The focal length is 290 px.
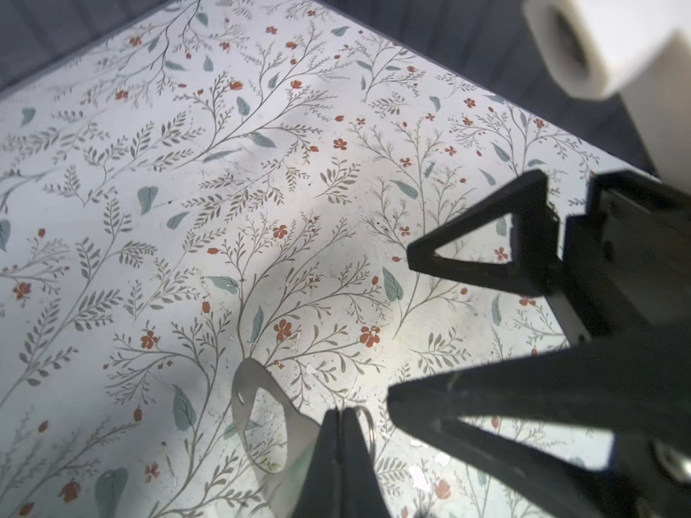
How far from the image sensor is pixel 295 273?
0.271 m

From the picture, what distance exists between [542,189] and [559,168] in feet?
0.951

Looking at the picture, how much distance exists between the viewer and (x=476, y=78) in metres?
0.481

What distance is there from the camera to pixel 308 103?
1.188 ft

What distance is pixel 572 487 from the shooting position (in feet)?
0.268

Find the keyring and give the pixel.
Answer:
(257,397)

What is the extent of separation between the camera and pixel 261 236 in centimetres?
28.1

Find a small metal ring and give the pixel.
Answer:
(366, 424)

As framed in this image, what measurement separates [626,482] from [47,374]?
12.87 inches

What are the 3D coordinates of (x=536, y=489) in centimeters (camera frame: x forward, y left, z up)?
(8.3, -5.3, -6.0)

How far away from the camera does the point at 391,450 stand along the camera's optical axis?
224 mm

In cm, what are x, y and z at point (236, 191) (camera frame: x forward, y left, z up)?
(29.8, 11.3, 6.5)

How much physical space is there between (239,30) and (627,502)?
53.0 centimetres

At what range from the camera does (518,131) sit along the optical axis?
391mm

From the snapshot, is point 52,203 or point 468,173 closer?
point 52,203

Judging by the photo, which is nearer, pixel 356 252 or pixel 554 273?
pixel 554 273

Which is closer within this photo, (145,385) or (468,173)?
(145,385)

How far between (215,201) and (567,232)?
0.932 feet

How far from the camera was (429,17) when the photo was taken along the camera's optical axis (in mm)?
456
